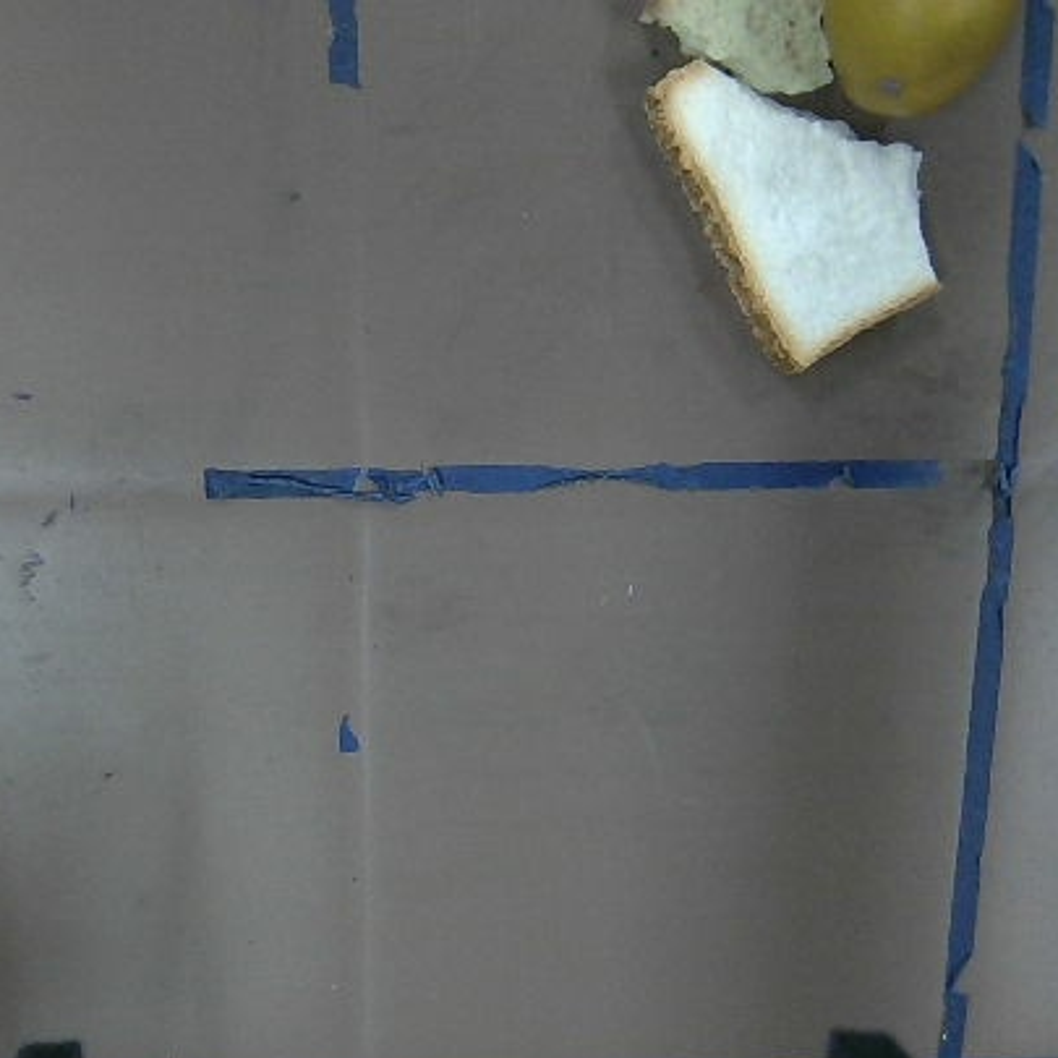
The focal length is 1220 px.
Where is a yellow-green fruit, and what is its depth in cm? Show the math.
Location: (907, 53)
Opposite edges: (832, 58), (993, 58)
Span in the image = 993 − 832 = 161 px
Actual span ≈ 4.7 cm
Distance from the camera = focal length × actual span ÷ span in the image = 1220 × 4.7 ÷ 161 = 35.6 cm
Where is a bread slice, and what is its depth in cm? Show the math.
Location: (808, 207)
Opposite edges: (708, 235), (891, 144)
Span in the image = √((891 − 708)² + (235 − 144)²) = 204 px
Actual span ≈ 6.6 cm
Distance from the camera = focal length × actual span ÷ span in the image = 1220 × 6.6 ÷ 204 = 39.5 cm
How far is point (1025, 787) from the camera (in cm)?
46.4
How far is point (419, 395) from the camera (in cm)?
43.5
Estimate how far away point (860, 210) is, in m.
0.409
